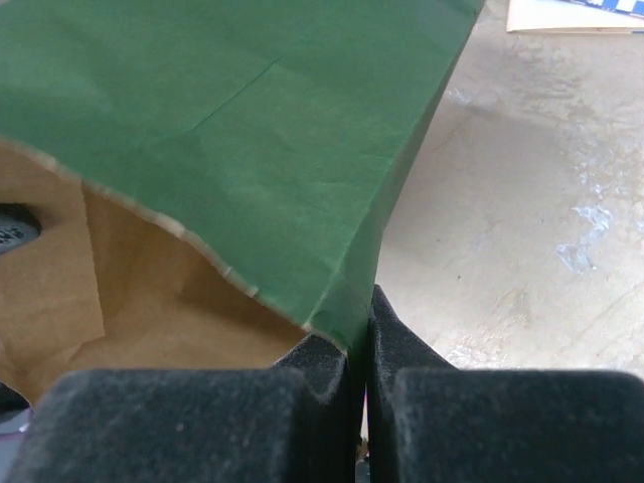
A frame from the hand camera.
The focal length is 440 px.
Looking at this photo, what's the depth of the spot at pixel (625,71)? Measure in inches.
13.4 inches

What's the depth of the spot at pixel (171,303) in this frame? Measure in inches.
9.7 inches

which of the spot at pixel (615,291) and the spot at pixel (319,336) does the camera see from farther away
the spot at pixel (615,291)

The spot at pixel (319,336) is how far from the spot at pixel (355,326)? Measure in inches.
0.4 inches

The spot at pixel (355,326) is how far from the camera? Measure in inches.
4.0 inches

Tell me how far into the scene the spot at pixel (415,198) sits, measured from the camera. Measure in inches.
16.0 inches

